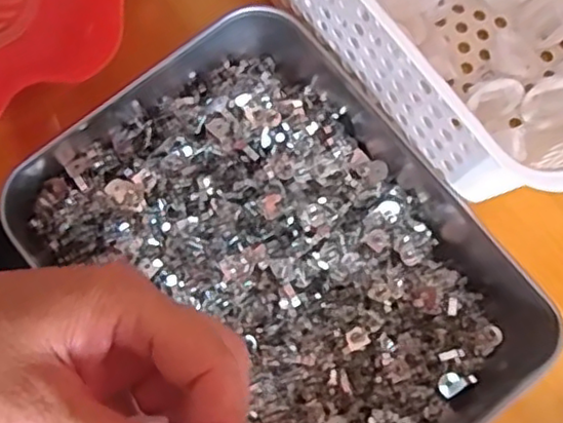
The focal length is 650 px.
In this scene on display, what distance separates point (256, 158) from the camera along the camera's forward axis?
0.371 m

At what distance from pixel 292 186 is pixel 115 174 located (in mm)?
101

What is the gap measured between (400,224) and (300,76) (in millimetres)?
110

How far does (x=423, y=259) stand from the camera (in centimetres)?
37.2

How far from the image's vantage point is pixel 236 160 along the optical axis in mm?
369

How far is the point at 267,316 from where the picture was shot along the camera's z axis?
364 millimetres

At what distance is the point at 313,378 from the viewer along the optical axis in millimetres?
360

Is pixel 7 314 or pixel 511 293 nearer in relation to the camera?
pixel 7 314

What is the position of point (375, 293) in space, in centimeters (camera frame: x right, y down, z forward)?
(5.1, 4.6, 36.9)

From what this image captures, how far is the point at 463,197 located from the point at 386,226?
0.138ft

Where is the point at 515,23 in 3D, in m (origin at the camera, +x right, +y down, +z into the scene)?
(0.142, -0.115, 0.430)

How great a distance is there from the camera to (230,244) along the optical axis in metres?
0.367

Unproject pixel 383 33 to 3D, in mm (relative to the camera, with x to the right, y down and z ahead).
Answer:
(45, -81, 310)

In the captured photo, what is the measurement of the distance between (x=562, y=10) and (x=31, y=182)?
326 millimetres

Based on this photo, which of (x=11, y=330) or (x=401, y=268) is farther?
(x=401, y=268)

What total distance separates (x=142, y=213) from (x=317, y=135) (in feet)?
0.357

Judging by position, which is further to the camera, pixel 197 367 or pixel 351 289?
pixel 351 289

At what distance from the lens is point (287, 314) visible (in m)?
0.365

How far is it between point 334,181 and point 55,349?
0.719 feet

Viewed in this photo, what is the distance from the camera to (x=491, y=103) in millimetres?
405

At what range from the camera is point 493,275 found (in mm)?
373
